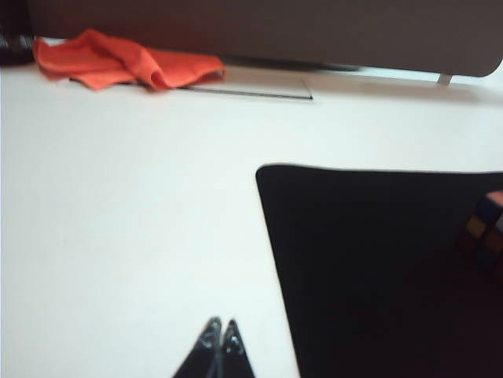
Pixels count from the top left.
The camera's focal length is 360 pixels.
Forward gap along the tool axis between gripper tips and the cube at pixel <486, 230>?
~7.2 in.
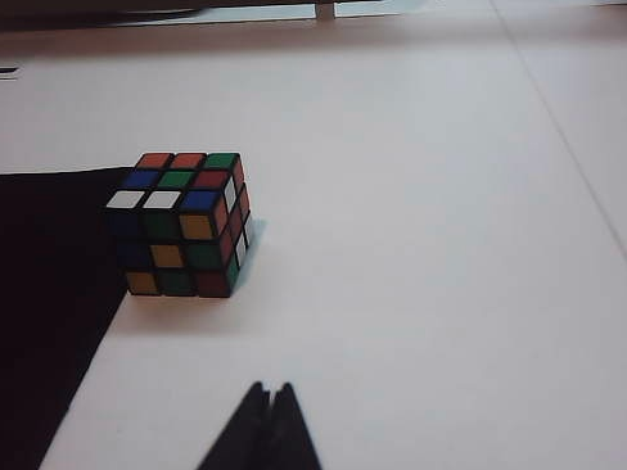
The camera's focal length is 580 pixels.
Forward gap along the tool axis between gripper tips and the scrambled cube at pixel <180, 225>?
~6.8 in.
